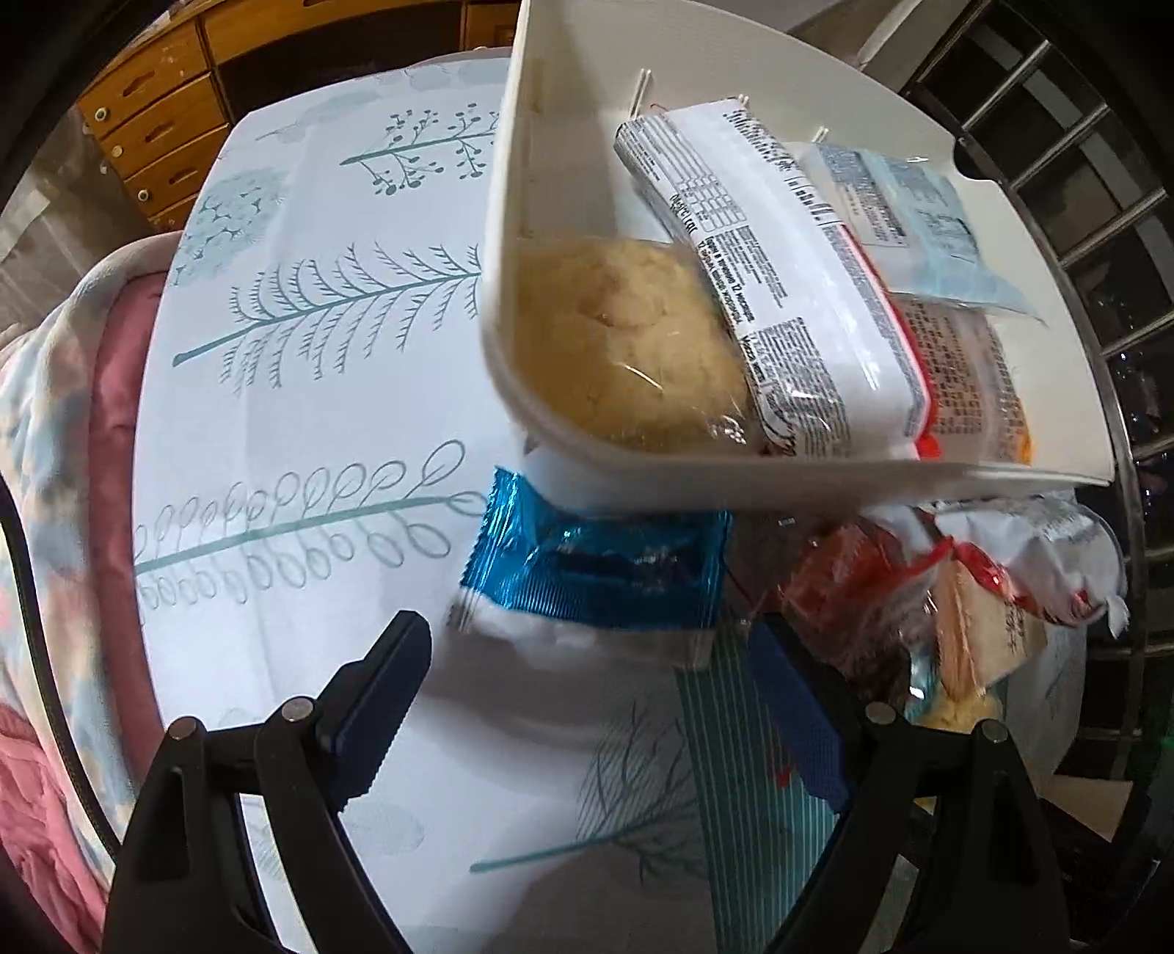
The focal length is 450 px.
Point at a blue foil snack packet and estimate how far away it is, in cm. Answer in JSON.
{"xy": [629, 588], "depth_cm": 12.8}
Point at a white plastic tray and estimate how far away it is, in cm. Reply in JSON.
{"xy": [572, 153], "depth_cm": 17.0}
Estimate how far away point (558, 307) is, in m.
0.122
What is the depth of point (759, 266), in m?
0.113
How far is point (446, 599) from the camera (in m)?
0.133
